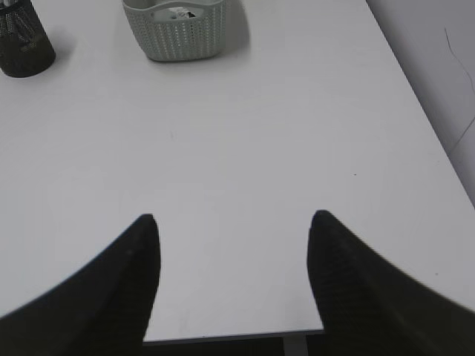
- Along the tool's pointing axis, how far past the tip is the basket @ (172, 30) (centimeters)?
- 42.1 cm.
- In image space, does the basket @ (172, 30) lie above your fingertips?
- Yes.
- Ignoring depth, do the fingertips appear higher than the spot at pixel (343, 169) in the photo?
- No.
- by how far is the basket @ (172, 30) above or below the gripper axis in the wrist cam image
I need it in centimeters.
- Up 3.4 cm.
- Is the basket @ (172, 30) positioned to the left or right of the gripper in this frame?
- Left.
